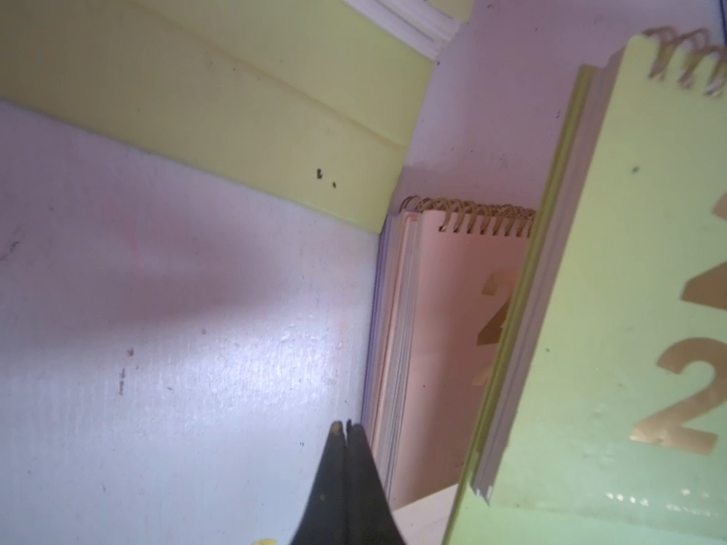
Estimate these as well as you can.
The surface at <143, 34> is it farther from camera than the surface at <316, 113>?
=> no
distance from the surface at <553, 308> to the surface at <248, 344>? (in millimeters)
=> 114 millimetres
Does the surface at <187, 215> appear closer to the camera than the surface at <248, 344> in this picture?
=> yes
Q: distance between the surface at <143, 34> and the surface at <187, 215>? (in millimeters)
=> 53 millimetres
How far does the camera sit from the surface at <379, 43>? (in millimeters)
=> 125 millimetres
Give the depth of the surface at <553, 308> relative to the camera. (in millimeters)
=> 99 millimetres
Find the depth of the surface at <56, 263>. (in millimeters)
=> 92 millimetres
